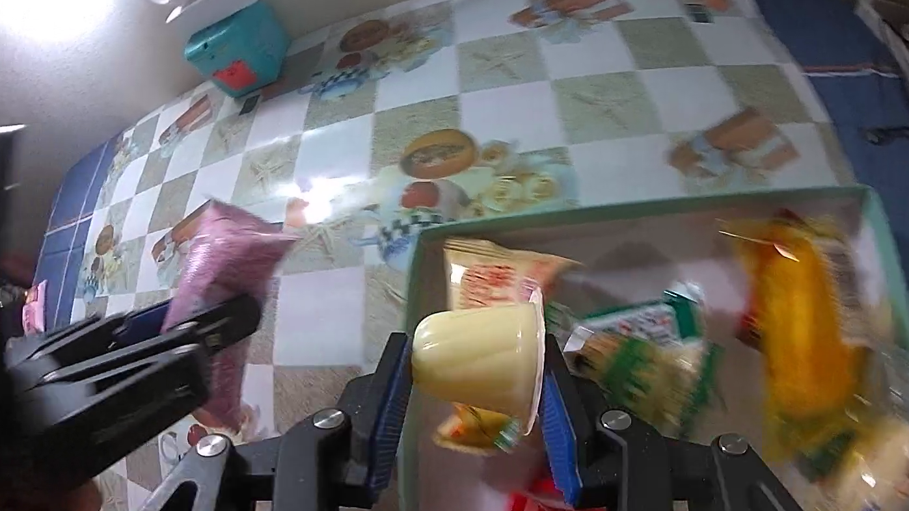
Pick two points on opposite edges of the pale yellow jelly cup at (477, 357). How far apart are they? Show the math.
True size ≈ 3.0 cm
Edge pixels: (475, 407), (480, 307)
Apparent size = sqrt((480 - 475)^2 + (407 - 307)^2) = 100 px
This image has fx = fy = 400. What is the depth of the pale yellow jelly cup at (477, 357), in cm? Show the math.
Distance from the camera = focal length * true size / apparent size = 400 * 3.0 / 100 = 12.0 cm
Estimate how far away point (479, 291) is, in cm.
18.4
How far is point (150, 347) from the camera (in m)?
0.103
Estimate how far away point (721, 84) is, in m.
0.235
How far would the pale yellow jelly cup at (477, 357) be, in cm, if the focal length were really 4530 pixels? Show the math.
Distance from the camera = focal length * true size / apparent size = 4530 * 3.0 / 100 = 135.9 cm
